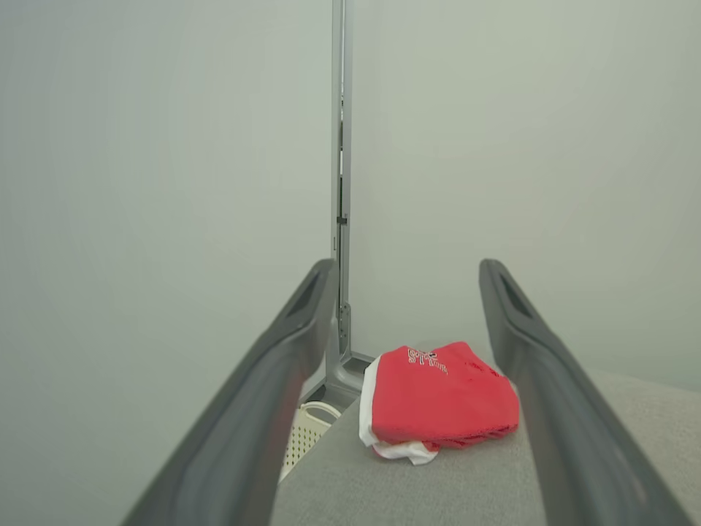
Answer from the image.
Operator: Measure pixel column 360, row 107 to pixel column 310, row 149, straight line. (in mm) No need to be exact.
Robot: 235 mm
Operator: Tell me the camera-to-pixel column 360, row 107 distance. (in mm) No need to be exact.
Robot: 926 mm
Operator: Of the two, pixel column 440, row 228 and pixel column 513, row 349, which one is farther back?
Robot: pixel column 440, row 228
